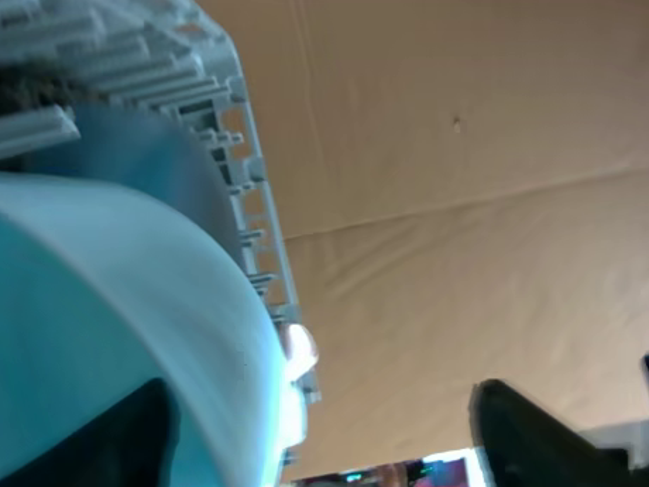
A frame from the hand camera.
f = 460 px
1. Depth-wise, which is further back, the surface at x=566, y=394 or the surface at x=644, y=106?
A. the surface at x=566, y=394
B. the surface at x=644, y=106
A. the surface at x=566, y=394
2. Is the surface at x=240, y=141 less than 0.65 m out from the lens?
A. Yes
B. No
A. Yes
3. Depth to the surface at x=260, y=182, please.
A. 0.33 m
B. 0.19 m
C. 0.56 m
C. 0.56 m
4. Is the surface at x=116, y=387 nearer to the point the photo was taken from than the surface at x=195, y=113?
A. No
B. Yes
B. Yes
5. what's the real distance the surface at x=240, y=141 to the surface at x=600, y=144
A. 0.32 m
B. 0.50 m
B. 0.50 m
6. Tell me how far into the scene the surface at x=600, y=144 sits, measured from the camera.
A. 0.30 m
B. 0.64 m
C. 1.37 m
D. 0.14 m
B. 0.64 m
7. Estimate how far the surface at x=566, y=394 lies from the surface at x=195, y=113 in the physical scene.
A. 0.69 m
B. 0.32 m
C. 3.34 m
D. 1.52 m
A. 0.69 m
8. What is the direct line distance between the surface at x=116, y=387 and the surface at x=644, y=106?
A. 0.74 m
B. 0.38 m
A. 0.74 m
